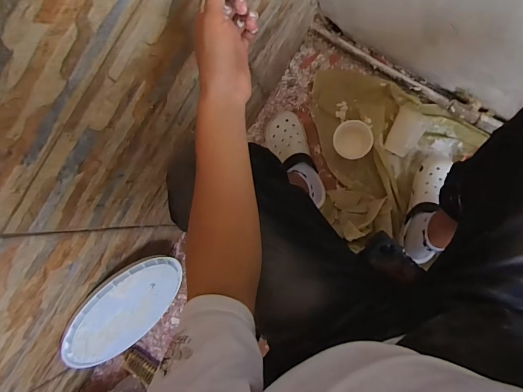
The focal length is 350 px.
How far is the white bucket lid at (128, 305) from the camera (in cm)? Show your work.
Edges: (65, 366), (174, 257)
Actual size ≈ 35.4 cm
Size in the image = √((174 − 65)² + (366 − 257)²) = 154 px
Distance = focal length × actual size / size in the image = 350 × 35.4 / 154 = 80.5 cm
